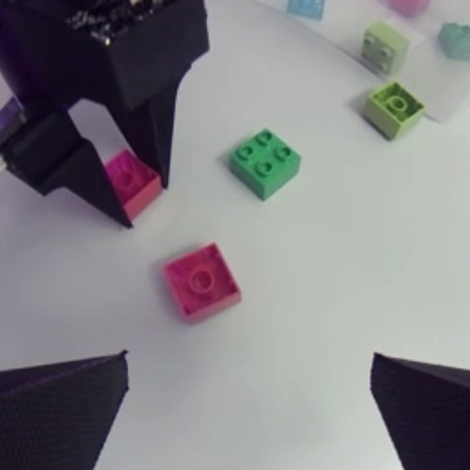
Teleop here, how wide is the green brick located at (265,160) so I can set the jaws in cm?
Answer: 3.7 centimetres
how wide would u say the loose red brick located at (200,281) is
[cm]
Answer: 3.5 centimetres
